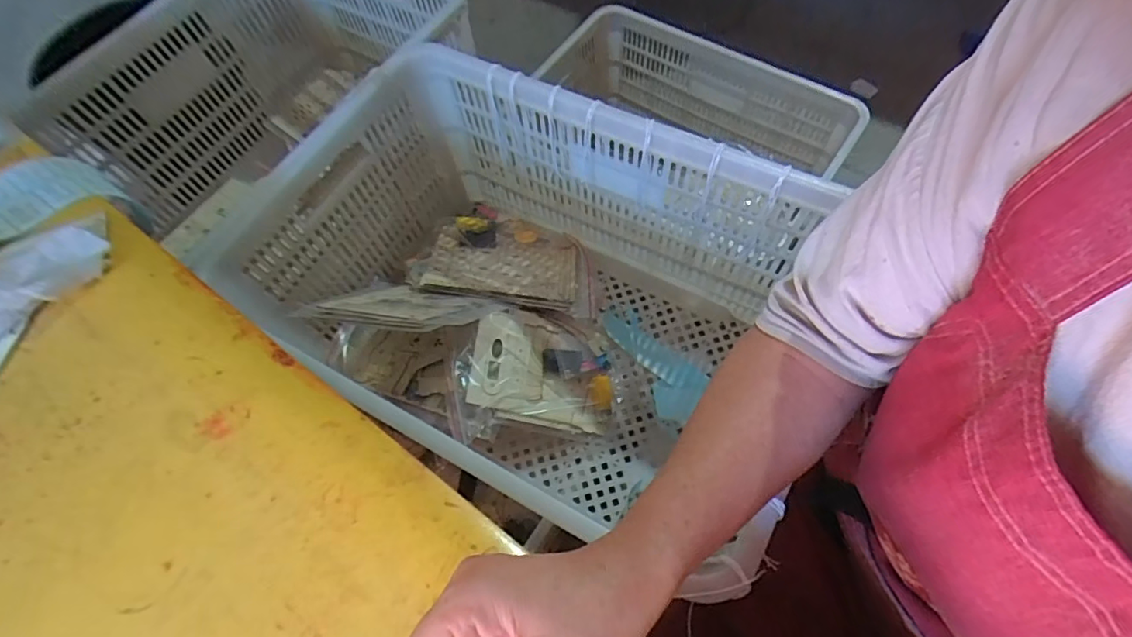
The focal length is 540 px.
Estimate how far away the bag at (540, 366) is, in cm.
75.4
